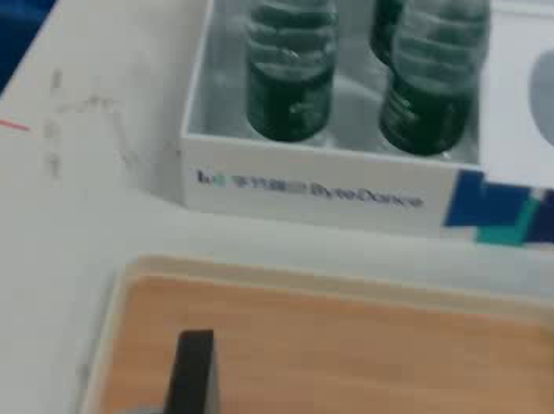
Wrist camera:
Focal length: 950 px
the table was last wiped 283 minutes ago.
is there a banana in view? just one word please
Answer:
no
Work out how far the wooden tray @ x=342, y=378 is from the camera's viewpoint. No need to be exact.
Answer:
592 mm
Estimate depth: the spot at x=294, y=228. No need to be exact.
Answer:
661 mm
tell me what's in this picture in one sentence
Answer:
a white box with bytedance printed on it holds clear bottles with green lower parts, and a wood-colored tray sits in front of it on a pale surface.
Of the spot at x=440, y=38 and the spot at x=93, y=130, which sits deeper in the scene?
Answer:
the spot at x=93, y=130
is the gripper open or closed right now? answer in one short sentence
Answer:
i can't tell, since only one dark finger-like piece shows at the bottom edge.
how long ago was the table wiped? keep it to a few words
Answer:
283 minutes ago
